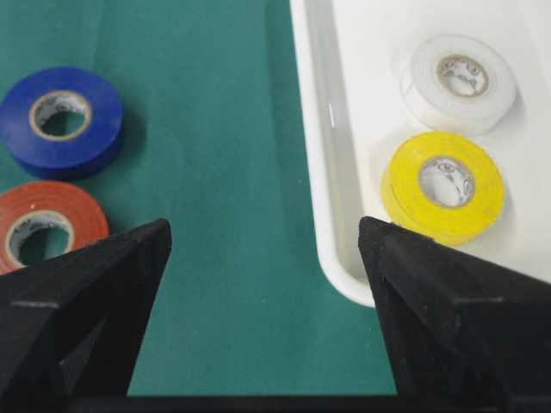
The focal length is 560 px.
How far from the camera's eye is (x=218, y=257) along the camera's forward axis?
0.33 metres

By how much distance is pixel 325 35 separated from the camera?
1.335ft

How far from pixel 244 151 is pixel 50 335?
0.28 meters

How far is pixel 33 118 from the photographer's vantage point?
329mm

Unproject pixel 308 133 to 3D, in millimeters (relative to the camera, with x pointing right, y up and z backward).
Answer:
(21, 48, -329)

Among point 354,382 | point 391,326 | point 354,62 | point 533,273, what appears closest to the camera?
point 391,326

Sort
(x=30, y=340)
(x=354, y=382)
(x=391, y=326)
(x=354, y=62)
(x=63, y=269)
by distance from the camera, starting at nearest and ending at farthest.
1. (x=30, y=340)
2. (x=63, y=269)
3. (x=391, y=326)
4. (x=354, y=382)
5. (x=354, y=62)

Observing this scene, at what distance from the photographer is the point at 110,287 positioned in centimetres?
11.2

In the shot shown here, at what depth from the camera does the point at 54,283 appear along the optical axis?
0.10 metres

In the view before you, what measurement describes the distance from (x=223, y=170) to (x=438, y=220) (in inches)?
5.32

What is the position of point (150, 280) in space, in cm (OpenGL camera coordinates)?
(-3.0, -1.6, -13.9)

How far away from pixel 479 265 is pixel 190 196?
9.97 inches

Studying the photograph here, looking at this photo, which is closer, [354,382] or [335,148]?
[354,382]

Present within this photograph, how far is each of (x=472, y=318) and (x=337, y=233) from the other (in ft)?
0.81

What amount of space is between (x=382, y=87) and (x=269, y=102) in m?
0.08

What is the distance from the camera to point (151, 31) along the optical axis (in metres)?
0.39

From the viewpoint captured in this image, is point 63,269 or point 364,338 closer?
point 63,269

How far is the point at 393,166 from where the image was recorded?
345mm

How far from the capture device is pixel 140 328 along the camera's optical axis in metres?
0.13

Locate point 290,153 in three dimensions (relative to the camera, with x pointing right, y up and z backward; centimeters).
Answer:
(1.1, 4.0, -36.4)

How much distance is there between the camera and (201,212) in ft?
1.11

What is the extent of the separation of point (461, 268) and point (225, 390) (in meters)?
0.22

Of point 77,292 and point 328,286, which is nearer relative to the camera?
point 77,292
